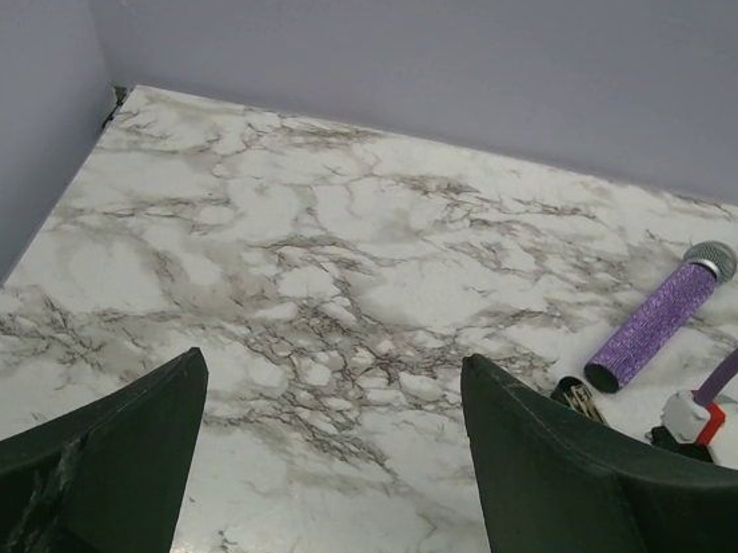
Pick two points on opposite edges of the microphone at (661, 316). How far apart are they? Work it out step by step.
True size ≈ 3.8 cm
Endpoints: (646, 301), (675, 330)
Size in pixels = √((675 - 646)² + (330 - 301)²) = 41 px
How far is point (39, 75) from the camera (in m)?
0.520
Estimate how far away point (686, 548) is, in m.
0.053
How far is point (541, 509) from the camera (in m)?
0.087
